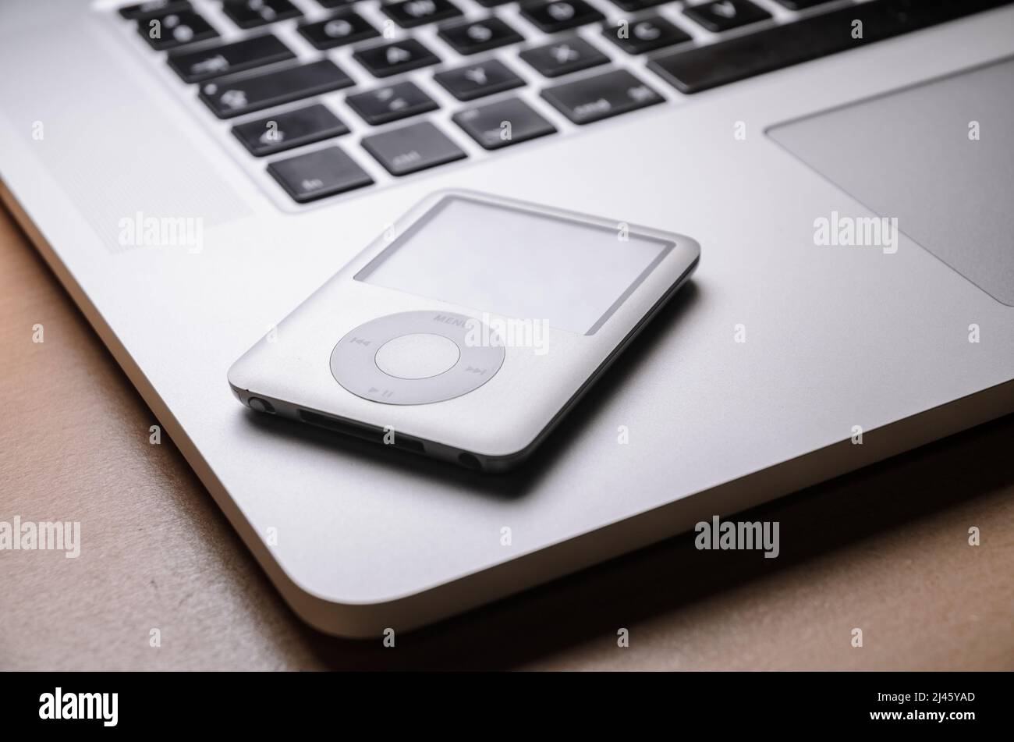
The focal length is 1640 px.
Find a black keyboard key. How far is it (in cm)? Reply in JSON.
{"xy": [273, 88], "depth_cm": 31.0}
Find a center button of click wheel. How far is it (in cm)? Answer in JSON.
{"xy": [416, 356], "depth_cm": 23.7}
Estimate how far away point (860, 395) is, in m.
0.24
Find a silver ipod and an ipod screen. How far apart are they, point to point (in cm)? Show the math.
Silver ipod: at (467, 328), depth ≈ 24.1 cm
Ipod screen: at (516, 264), depth ≈ 25.6 cm
Offset in the image plane ≈ 1.3 cm
Depth offset = 25.6 - 24.1 = 1.5 cm
Straight-line distance = √(offset in the image plane² + depth offset²) = √(1.3² + 1.5²) = 2.0 cm
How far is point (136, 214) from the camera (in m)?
0.28
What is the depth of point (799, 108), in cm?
31.0
